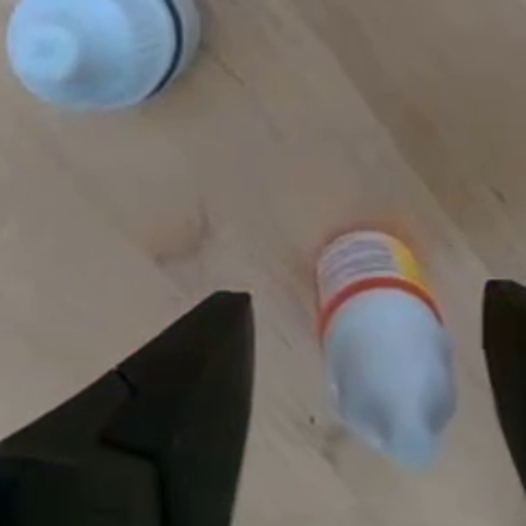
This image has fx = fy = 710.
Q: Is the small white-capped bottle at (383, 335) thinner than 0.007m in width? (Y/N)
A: N
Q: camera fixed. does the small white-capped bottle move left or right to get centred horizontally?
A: left
